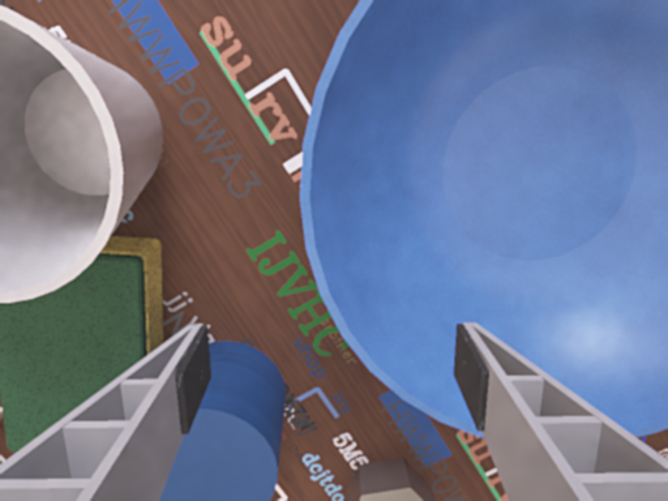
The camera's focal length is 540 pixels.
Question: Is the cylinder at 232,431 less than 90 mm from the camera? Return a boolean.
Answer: False

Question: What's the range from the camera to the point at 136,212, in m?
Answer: 0.220 m.

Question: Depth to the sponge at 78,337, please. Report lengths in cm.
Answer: 20.4 cm.

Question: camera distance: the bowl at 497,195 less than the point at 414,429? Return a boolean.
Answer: True

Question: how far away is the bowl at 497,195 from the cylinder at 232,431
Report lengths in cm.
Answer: 13.7 cm.

